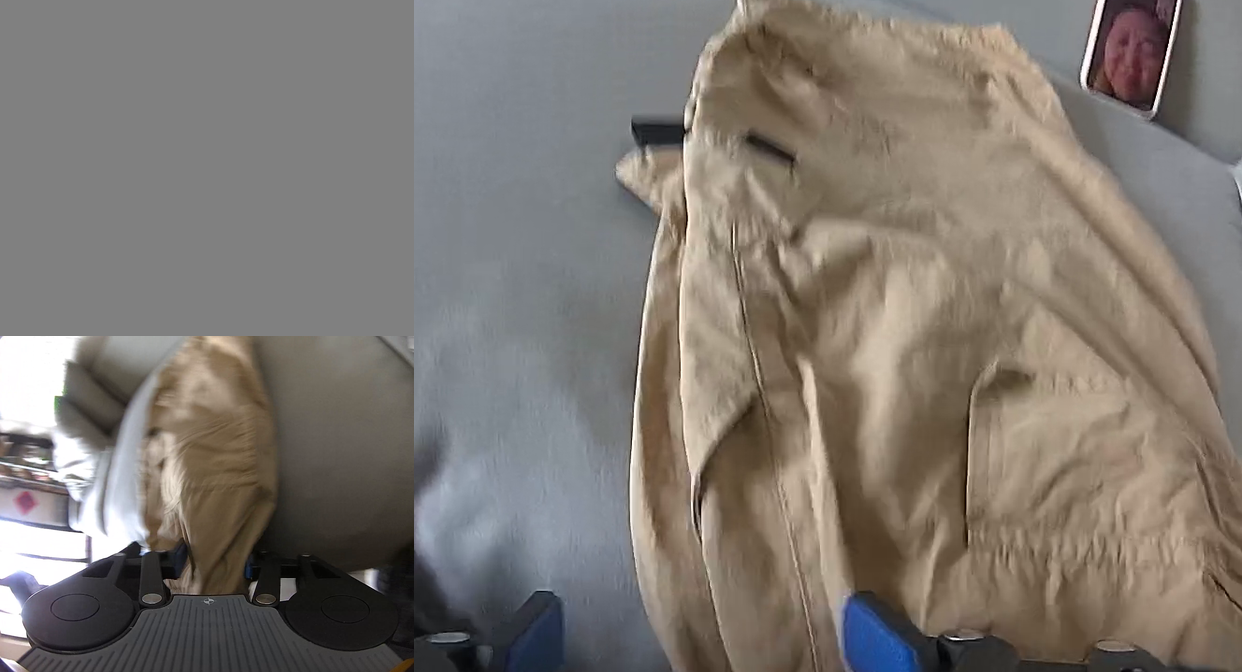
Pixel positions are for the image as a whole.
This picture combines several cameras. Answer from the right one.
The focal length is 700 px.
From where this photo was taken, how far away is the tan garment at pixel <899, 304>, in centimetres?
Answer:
26.0 centimetres from the camera.
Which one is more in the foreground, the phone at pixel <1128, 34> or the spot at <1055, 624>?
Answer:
The spot at <1055, 624> is nearer.
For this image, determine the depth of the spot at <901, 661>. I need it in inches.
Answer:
4.0 inches.
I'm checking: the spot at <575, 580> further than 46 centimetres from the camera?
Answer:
no
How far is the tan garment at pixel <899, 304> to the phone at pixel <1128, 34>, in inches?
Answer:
Close to 21.1 inches.
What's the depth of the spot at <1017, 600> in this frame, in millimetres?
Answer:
The spot at <1017, 600> sits about 196 millimetres away.
